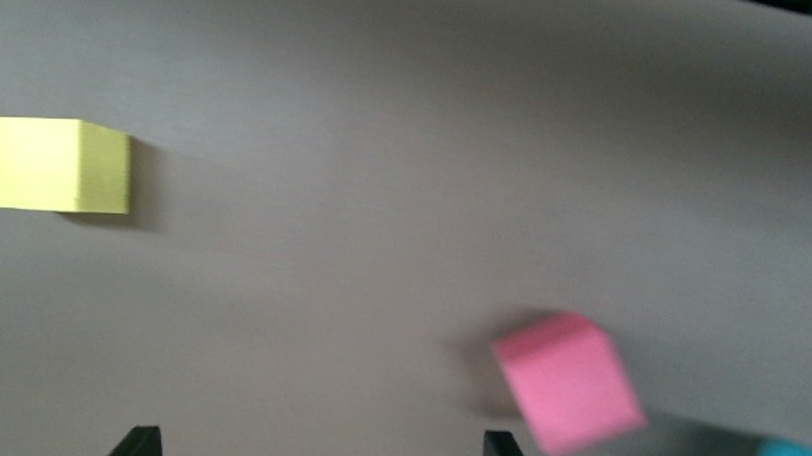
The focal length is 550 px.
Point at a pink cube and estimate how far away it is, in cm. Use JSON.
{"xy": [568, 383], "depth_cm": 32.2}
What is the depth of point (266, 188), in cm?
39.6
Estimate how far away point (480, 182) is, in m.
0.380
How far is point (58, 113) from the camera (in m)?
0.410
